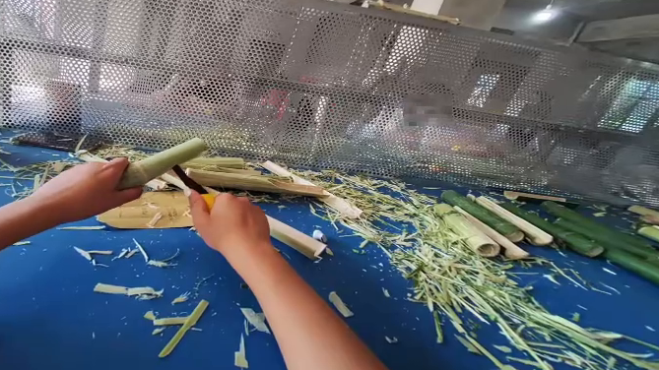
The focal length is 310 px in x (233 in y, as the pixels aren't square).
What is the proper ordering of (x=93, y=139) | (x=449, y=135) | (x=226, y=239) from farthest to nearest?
(x=449, y=135), (x=93, y=139), (x=226, y=239)

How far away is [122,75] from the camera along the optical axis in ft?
1.857

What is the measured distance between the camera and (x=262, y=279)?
31.0cm

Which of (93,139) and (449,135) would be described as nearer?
(93,139)

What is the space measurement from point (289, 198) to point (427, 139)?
1096 millimetres

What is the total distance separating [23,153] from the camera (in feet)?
1.533

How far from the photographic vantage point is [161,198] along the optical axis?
46.9 centimetres

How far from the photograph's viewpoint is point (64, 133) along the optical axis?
1.906 feet

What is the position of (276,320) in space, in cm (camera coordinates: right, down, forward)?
(-4.7, 14.4, 29.0)

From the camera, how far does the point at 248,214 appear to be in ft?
1.179

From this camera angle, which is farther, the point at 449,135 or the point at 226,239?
the point at 449,135

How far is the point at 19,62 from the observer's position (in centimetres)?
46.6

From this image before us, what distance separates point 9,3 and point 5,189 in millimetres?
509

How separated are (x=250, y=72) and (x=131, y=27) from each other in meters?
0.368

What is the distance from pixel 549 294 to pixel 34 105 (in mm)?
1001

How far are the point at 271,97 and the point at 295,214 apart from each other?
595 mm

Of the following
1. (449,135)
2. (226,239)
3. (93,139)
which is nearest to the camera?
(226,239)

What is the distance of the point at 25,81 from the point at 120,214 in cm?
51.2

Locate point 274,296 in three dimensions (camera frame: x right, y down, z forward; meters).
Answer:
(-0.050, 0.126, 0.301)

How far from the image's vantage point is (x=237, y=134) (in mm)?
872

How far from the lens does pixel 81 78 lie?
1.751 feet

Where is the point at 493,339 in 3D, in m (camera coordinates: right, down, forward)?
(0.152, 0.197, 0.427)
